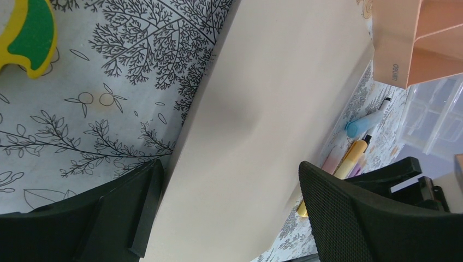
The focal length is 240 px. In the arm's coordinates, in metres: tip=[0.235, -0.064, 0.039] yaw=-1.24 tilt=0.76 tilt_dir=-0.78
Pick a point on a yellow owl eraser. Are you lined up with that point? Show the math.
Yellow owl eraser: at (28, 36)
Going straight down, the gripper lands at: (209, 147)
Offset right in the picture ≈ -0.072 m
Offset up in the picture ≈ 0.082 m
Picture right, in the arm's axes = (cos(yaw), sin(yaw)) = (cos(-1.24), sin(-1.24)) = (0.325, -0.946)
Picture up, in the arm's axes = (-sin(yaw), cos(yaw)) = (0.946, 0.325)
Move = offset right * picture right + offset up * picture up = -0.072 * (0.325, -0.946) + 0.082 * (0.946, 0.325) = (0.054, 0.095) m
New position = tip + move = (0.235, -0.064) + (0.054, 0.095) = (0.289, 0.031) m
Length of the move = sqrt(0.054^2 + 0.095^2) = 0.109 m
Lined up (within 0.02 m)? 0.109 >= 0.02, so no
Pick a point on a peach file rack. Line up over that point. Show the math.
Peach file rack: at (417, 24)
Going straight down, the gripper lands at: (209, 147)
Offset right in the picture ≈ 0.230 m
Offset up in the picture ≈ 0.064 m
Picture right, in the arm's axes = (cos(yaw), sin(yaw)) = (cos(-1.24), sin(-1.24)) = (0.325, -0.946)
Picture up, in the arm's axes = (-sin(yaw), cos(yaw)) = (0.946, 0.325)
Move = offset right * picture right + offset up * picture up = 0.230 * (0.325, -0.946) + 0.064 * (0.946, 0.325) = (0.135, -0.197) m
New position = tip + move = (0.235, -0.064) + (0.135, -0.197) = (0.370, -0.261) m
Length of the move = sqrt(0.135^2 + (-0.197)^2) = 0.239 m
Lined up already (within 0.02 m)? 0.239 >= 0.02, so no
